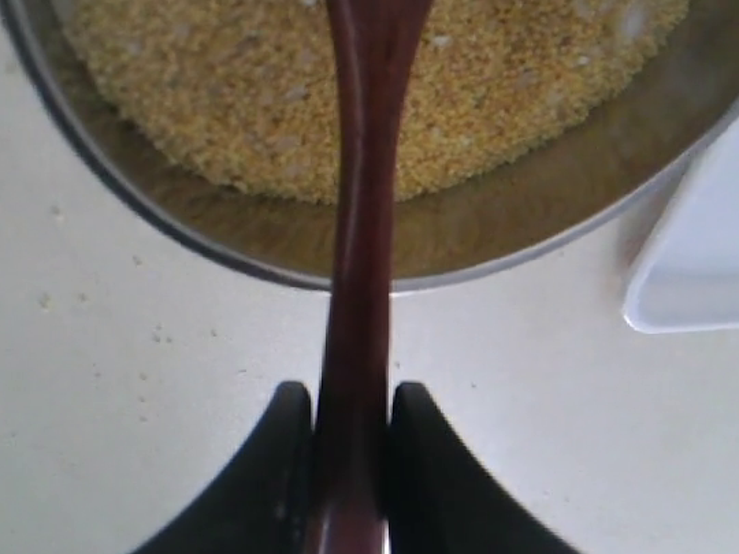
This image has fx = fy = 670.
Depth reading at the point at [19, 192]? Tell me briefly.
Depth: 16.4 centimeters.
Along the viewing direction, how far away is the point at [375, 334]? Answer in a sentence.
It's about 10.5 centimeters away.
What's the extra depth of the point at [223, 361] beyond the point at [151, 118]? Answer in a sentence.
That's about 11.6 centimeters.
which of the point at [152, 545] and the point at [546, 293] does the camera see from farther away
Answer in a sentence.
That would be the point at [546, 293].
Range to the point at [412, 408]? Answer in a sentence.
The point at [412, 408] sits about 10.6 centimeters away.
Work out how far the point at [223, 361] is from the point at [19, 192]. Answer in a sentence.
It comes to 8.7 centimeters.
